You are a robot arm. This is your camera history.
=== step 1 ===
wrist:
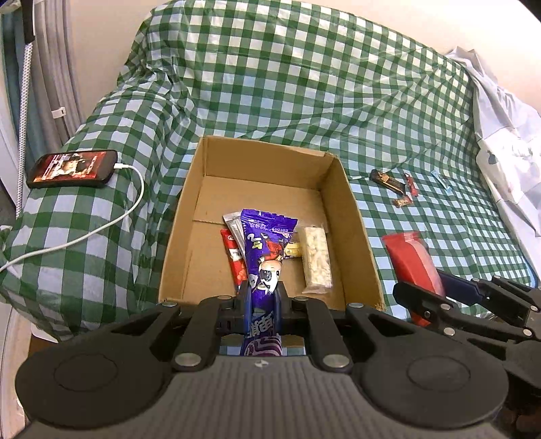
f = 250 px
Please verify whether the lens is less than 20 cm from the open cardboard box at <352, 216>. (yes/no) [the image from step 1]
No.
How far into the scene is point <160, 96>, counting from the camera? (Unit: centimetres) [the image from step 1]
54.1 cm.
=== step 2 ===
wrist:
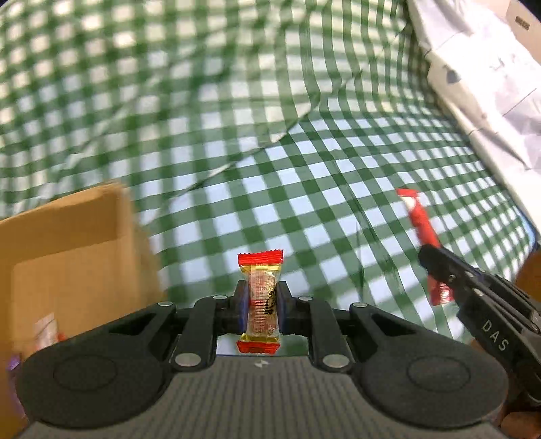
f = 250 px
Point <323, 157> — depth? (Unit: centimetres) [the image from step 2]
44.7 cm.
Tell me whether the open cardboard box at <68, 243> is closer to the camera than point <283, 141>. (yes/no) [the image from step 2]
Yes.
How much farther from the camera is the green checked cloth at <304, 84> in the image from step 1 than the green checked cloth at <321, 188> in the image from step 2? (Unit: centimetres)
23.3 cm.
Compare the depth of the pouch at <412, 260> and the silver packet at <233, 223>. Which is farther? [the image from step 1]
The silver packet.
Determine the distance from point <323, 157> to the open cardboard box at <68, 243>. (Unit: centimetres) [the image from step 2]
44.9 cm.
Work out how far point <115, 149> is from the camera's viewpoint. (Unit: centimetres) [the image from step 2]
36.8 cm.
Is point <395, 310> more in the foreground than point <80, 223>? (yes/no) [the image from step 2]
No.
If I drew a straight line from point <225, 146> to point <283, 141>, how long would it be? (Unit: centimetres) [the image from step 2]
11.1 cm.
